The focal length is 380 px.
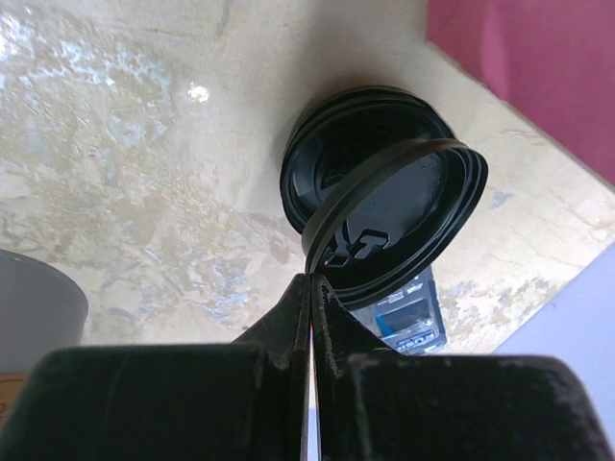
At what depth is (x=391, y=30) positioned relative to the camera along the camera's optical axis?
17.2cm

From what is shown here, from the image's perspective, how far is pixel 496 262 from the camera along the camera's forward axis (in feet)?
1.106

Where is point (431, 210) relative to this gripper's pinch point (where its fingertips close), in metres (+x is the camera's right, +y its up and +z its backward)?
(0.057, 0.030, -0.029)

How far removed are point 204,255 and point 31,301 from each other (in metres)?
0.094

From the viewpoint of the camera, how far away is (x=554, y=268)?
1.223 ft

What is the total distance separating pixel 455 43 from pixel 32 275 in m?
0.242

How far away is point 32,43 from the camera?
0.143 metres

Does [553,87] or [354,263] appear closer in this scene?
[553,87]

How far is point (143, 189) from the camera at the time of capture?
0.651ft

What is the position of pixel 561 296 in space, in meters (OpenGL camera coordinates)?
(0.271, -0.066, -0.412)

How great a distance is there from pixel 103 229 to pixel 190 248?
50 mm

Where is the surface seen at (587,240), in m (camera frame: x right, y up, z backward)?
(0.256, -0.004, -0.350)

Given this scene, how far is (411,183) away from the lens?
16.2cm

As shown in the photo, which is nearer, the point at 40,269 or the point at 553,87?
the point at 553,87

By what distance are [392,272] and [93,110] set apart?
155 mm

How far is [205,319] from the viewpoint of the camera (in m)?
0.290

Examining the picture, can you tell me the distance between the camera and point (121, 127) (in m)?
0.173

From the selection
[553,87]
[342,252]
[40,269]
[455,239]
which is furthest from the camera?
[455,239]

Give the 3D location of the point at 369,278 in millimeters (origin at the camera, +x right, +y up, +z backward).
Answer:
(26, -20, -181)

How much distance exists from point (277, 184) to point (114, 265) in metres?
0.112

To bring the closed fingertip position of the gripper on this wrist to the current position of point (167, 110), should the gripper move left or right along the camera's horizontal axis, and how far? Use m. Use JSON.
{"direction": "left", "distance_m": 0.067}

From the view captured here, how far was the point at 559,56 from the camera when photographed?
4.16 inches

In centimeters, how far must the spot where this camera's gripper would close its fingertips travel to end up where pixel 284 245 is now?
10.7

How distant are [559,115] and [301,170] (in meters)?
0.113

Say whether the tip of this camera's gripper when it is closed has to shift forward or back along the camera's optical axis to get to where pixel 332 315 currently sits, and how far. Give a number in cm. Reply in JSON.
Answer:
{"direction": "back", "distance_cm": 5.1}

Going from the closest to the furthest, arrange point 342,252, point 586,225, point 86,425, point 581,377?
1. point 86,425
2. point 342,252
3. point 586,225
4. point 581,377

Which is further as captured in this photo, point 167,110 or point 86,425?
point 167,110
